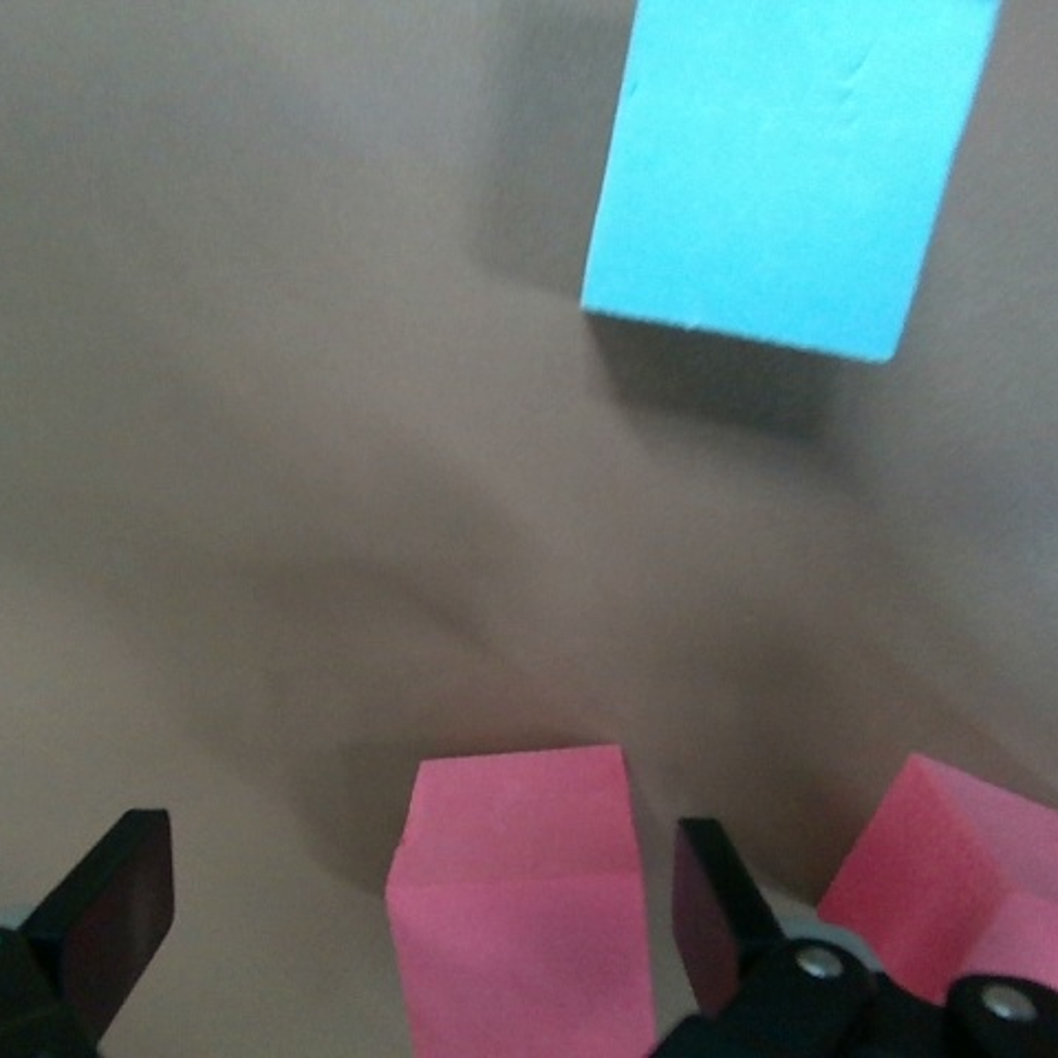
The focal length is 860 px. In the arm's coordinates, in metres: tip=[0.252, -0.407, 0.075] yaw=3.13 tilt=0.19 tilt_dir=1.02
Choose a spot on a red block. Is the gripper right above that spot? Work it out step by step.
Red block: at (519, 920)
Where the gripper would land: (471, 683)
Error right in the picture ≈ 0.017 m
Error up in the picture ≈ -0.026 m
Picture right, in the arm's axes = (cos(yaw), sin(yaw)) = (cos(3.13), sin(3.13)) = (-1.000, 0.012)
Picture up, in the arm's axes = (-sin(yaw), cos(yaw)) = (-0.012, -1.000)
Move = error right · picture right + error up · picture up = 0.017 · (-1.000, 0.012) + (-0.026) · (-0.012, -1.000) = (-0.017, 0.026) m
Goal = tip + move = (0.252, -0.407) + (-0.017, 0.026) = (0.235, -0.381) m
Length of the move = √((-0.017)² + 0.026²) = 0.031 m
Lined up (within 0.02 m)? 0.031 ≥ 0.02, so no
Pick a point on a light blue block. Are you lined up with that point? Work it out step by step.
Light blue block: at (787, 131)
Where the gripper would land: (471, 683)
Error right in the picture ≈ 0.064 m
Error up in the picture ≈ 0.131 m
Picture right, in the arm's axes = (cos(yaw), sin(yaw)) = (cos(3.13), sin(3.13)) = (-1.000, 0.012)
Picture up, in the arm's axes = (-sin(yaw), cos(yaw)) = (-0.012, -1.000)
Move = error right · picture right + error up · picture up = 0.064 · (-1.000, 0.012) + 0.131 · (-0.012, -1.000) = (-0.066, -0.130) m
Goal = tip + move = (0.252, -0.407) + (-0.066, -0.130) = (0.186, -0.537) m
Length of the move = √((-0.066)² + (-0.130)²) = 0.146 m
Lined up (within 0.02 m)? 0.146 ≥ 0.02, so no
